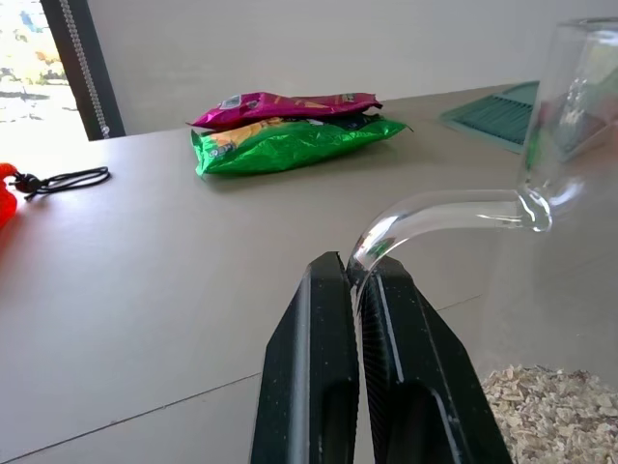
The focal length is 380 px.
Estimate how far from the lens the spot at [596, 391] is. 14.0 cm
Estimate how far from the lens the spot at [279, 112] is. 37.1 cm
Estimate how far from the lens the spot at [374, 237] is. 9.3 cm
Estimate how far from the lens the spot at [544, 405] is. 13.7 cm
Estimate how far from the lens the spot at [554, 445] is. 12.7 cm
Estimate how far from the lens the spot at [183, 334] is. 17.8 cm
